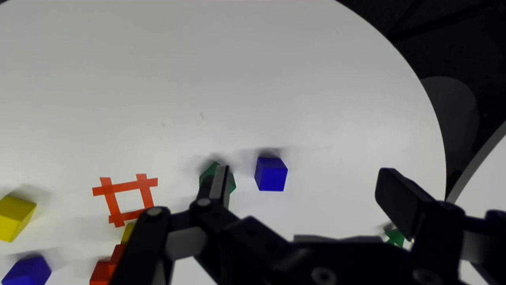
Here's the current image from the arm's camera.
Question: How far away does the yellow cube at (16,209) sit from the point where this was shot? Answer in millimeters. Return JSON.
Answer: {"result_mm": 466}

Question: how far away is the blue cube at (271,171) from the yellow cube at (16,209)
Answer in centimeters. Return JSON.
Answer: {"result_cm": 44.6}

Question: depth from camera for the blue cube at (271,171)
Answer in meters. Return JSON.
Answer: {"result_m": 0.503}

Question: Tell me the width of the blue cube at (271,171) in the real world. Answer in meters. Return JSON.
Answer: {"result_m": 0.062}

